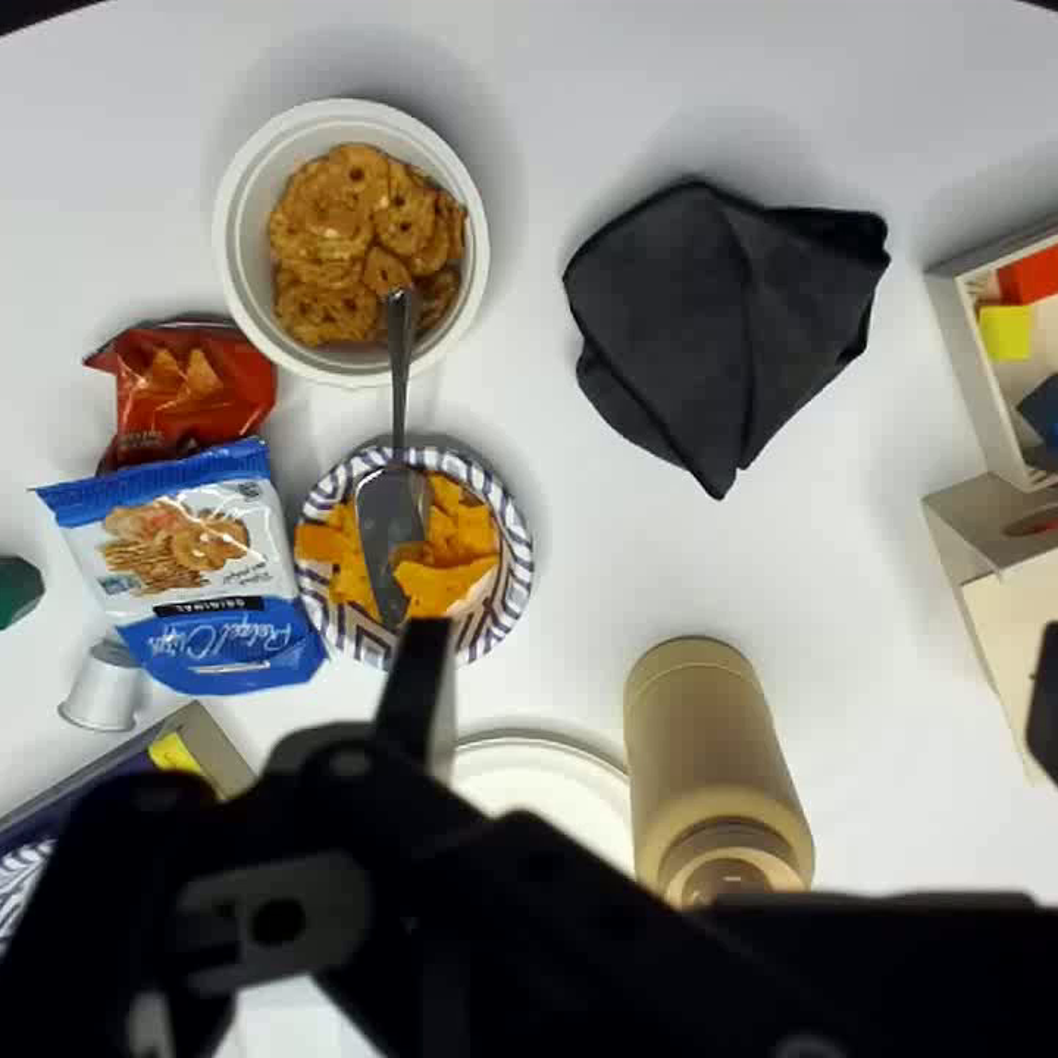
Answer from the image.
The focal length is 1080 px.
1. Width of the dark cloth please. Roughly is fine.
6 inches.
2. How far is the white bowl seen at (329, 122) from where the picture was taken? Roughly is fine.
23 inches.
3. Depth reading at the dark cloth? Roughly is fine.
24 inches.
4. I want to know how far the patterned bowl seen at (356, 637) is from the white bowl seen at (329, 122). Roughly is fine.
12 inches.
